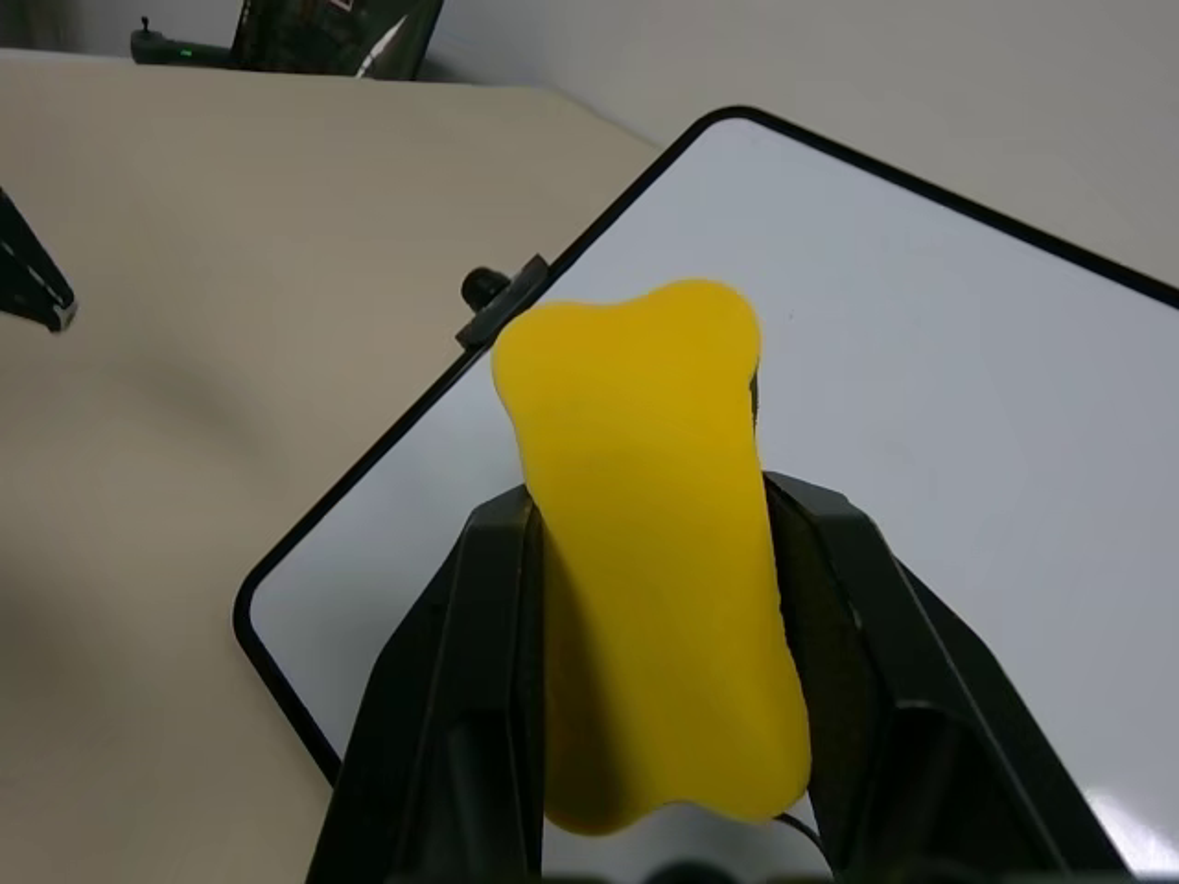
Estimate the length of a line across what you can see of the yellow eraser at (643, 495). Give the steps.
Actual span ≈ 6.2 cm
Endpoints: (621, 305), (680, 800)
Apparent span = √((680 - 621)² + (800 - 305)²) = 499 px
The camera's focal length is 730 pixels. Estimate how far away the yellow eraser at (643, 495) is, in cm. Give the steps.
Depth = focal length × actual span / apparent span = 730 × 6.2 / 499 = 9.1 cm
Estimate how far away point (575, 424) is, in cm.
9.2
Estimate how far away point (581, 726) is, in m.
0.09
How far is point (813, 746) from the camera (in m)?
0.08
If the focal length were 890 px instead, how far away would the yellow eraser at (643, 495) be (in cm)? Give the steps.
Depth = focal length × actual span / apparent span = 890 × 6.2 / 499 = 11.1 cm
